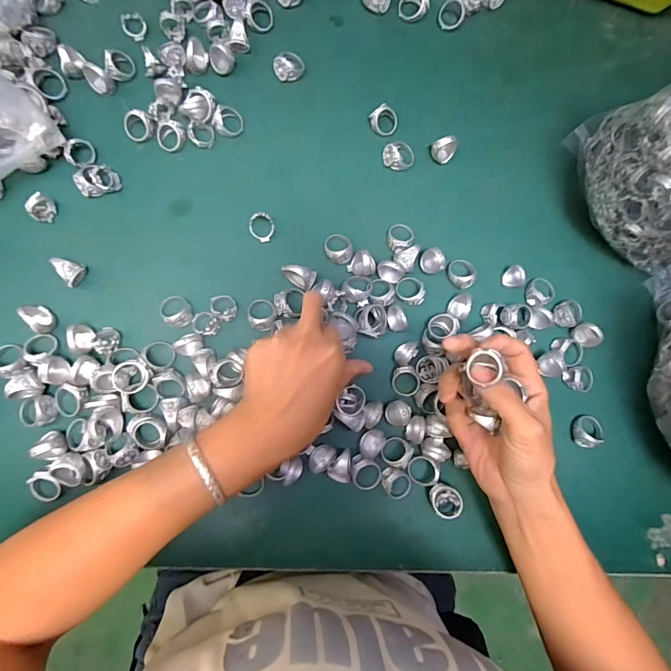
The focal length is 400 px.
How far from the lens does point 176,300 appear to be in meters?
0.355

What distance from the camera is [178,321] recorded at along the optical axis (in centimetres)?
35.3

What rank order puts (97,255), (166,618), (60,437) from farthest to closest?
(166,618) > (97,255) > (60,437)

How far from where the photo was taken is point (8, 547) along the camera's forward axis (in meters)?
0.249

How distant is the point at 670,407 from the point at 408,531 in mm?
253

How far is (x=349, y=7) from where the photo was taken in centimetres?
41.5

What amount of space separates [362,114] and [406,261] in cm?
15.9

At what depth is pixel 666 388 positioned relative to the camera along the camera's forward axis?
35.8 cm

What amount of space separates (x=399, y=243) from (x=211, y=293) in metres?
0.180

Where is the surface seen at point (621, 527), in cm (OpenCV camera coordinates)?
(26.3, 17.7, 37.2)

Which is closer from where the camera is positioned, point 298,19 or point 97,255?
point 97,255

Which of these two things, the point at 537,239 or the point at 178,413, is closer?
the point at 178,413

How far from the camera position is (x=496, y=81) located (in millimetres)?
425

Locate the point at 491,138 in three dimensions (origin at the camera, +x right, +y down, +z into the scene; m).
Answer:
(0.161, -0.203, 0.417)

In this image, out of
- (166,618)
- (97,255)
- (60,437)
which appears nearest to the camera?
(60,437)

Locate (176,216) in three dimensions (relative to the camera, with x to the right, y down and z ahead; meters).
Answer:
(-0.147, -0.110, 0.374)

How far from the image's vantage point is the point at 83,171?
351 mm

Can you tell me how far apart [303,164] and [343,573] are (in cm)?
37.5

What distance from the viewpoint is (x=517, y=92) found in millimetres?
424

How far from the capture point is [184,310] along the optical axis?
35.2 centimetres

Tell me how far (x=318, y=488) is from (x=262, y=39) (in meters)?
0.432

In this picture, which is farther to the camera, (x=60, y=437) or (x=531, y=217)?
(x=531, y=217)

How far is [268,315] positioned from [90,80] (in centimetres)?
27.0
